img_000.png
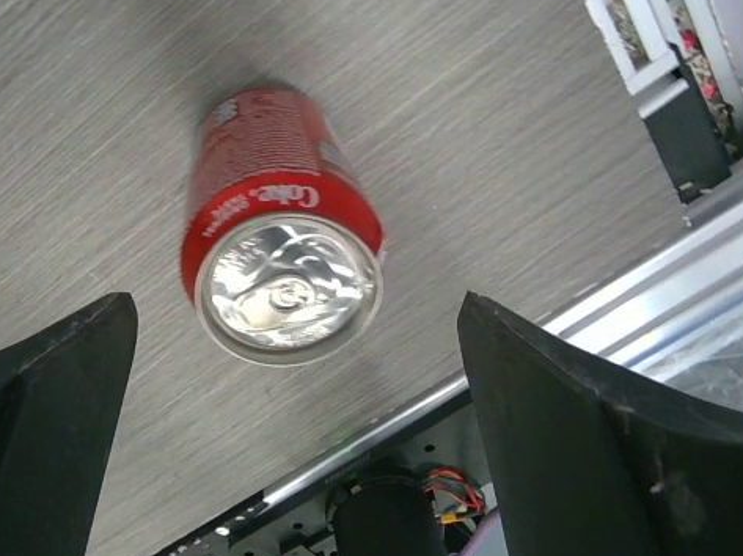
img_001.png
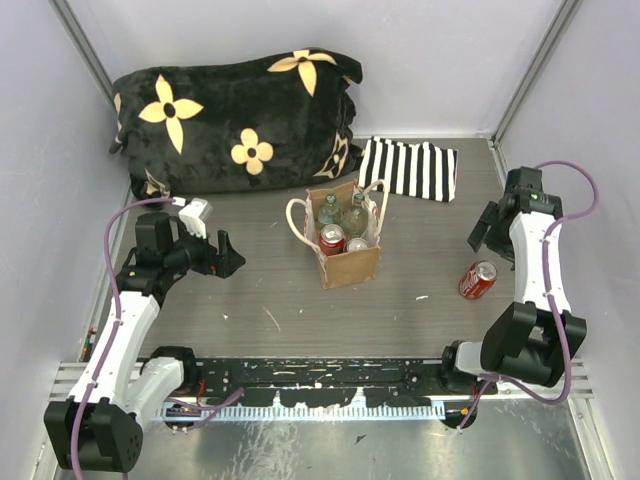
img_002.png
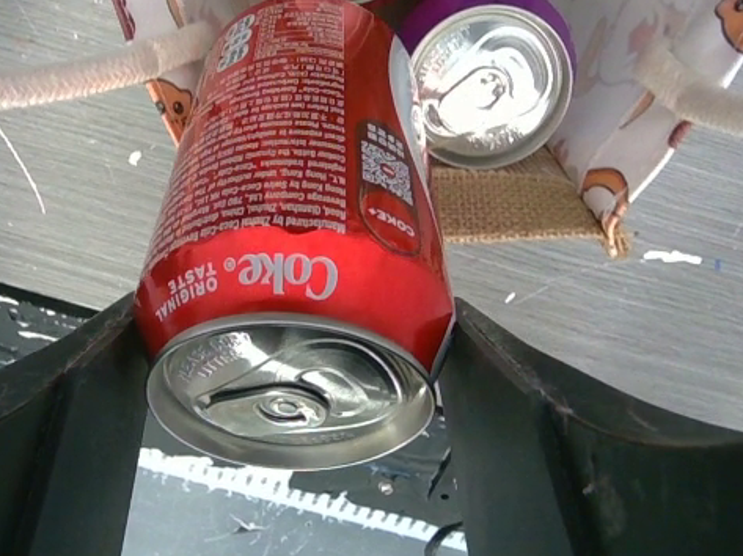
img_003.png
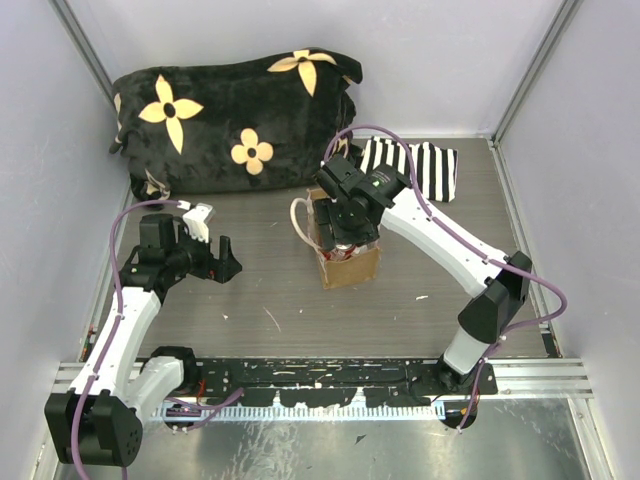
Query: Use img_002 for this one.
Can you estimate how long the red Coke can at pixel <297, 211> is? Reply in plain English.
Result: The maximum extent of the red Coke can at pixel <297, 211> is roughly 11.6 cm.
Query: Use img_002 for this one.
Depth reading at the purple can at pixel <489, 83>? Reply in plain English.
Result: The purple can at pixel <489, 83> lies at roughly 19.8 cm from the camera.
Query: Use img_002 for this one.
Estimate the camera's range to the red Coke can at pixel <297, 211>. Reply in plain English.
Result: The distance from the camera to the red Coke can at pixel <297, 211> is 10.8 cm.
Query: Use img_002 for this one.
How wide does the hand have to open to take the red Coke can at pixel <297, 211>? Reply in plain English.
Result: Width-wise, the red Coke can at pixel <297, 211> comes in at 5.7 cm.
